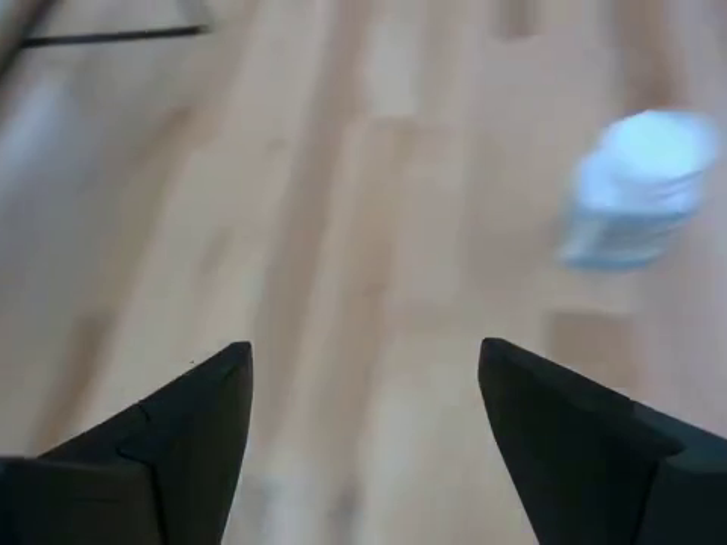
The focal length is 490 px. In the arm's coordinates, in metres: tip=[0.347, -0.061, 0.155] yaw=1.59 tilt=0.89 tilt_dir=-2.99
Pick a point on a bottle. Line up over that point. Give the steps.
Bottle: at (636, 199)
Where the gripper would land: (393, 475)
Offset right in the image ~ 0.121 m
Offset up in the image ~ 0.105 m
Image right, in the arm's axes = (cos(yaw), sin(yaw)) = (cos(1.59), sin(1.59)) = (-0.019, 1.000)
Image up, in the arm's axes = (-sin(yaw), cos(yaw)) = (-1.000, -0.019)
Move = offset right * image right + offset up * image up = 0.121 * (-0.019, 1.000) + 0.105 * (-1.000, -0.019) = (-0.107, 0.119) m
Goal = tip + move = (0.347, -0.061) + (-0.107, 0.119) = (0.240, 0.058) m
Length of the move = sqrt((-0.107)**2 + 0.119**2) = 0.160 m
Lined up to begin with (within 0.02 m)? 0.160 >= 0.02, so no
